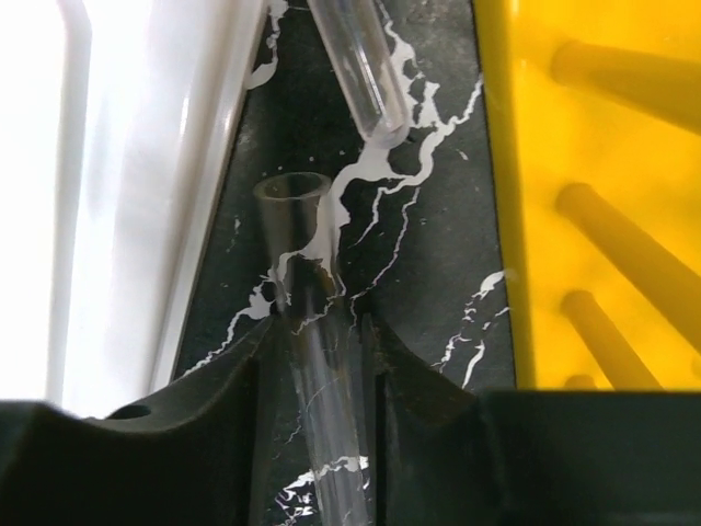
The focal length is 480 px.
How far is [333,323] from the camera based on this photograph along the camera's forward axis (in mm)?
146

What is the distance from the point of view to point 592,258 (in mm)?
124

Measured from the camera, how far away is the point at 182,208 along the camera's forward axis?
116mm

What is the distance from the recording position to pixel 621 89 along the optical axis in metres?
0.079

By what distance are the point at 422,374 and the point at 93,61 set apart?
0.095 m

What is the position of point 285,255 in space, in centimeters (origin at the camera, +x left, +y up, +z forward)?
(1.8, 0.2, 13.4)

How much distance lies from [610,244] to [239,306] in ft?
0.336

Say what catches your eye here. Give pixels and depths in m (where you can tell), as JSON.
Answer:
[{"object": "thin clear glass tube", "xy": [301, 225]}, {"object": "yellow rack", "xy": [647, 164], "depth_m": 0.111}, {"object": "white lid", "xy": [44, 197], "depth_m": 0.114}]

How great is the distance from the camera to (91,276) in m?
0.126

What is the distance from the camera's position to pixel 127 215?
0.116m

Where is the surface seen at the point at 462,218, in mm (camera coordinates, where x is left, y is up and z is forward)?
(-31, 12, 133)

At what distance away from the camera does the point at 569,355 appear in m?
0.140

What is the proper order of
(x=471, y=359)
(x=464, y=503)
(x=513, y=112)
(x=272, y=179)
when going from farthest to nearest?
(x=471, y=359) → (x=272, y=179) → (x=513, y=112) → (x=464, y=503)

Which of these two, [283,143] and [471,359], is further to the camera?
[471,359]

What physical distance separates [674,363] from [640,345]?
14 millimetres

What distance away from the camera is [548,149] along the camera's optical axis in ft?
0.358

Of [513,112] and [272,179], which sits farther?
[272,179]

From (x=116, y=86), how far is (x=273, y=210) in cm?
4.6
